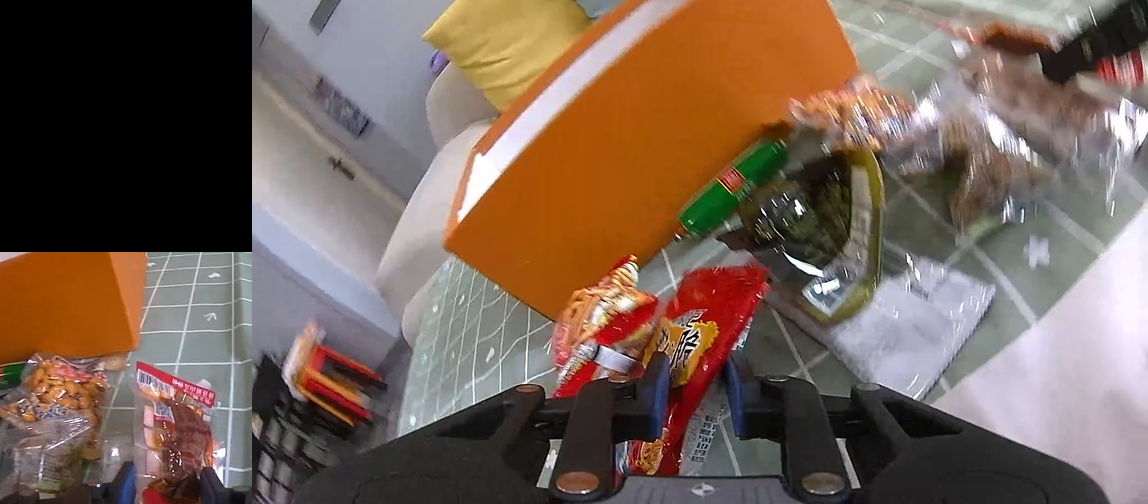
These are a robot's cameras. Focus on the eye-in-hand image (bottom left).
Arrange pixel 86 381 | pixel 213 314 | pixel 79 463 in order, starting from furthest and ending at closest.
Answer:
pixel 213 314, pixel 86 381, pixel 79 463

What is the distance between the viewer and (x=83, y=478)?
8.42 inches

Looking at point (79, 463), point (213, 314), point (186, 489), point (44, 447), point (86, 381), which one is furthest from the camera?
point (213, 314)

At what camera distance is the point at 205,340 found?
0.956ft

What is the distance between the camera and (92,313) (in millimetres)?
279

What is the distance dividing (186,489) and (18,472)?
0.11 meters

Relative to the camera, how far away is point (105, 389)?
26.9 centimetres

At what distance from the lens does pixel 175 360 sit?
0.28 m

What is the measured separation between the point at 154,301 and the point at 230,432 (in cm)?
20.7

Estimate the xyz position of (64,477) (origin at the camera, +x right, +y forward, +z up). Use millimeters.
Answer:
(-41, 193, -62)

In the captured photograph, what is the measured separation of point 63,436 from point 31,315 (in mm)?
131

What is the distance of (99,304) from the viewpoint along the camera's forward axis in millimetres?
272

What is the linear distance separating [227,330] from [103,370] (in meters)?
0.13

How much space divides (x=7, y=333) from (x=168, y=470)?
0.752 ft

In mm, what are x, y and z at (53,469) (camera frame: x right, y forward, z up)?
(-46, 188, -56)

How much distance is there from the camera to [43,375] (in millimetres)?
259

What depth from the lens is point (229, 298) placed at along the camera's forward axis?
33.6 cm

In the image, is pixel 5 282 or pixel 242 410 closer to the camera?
pixel 242 410

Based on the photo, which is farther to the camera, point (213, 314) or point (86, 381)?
point (213, 314)

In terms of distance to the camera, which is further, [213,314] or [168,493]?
[213,314]

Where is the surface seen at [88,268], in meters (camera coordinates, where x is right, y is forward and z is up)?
(-0.032, 0.249, 0.089)

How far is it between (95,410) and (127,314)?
91 mm

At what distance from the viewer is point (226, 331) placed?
295 millimetres
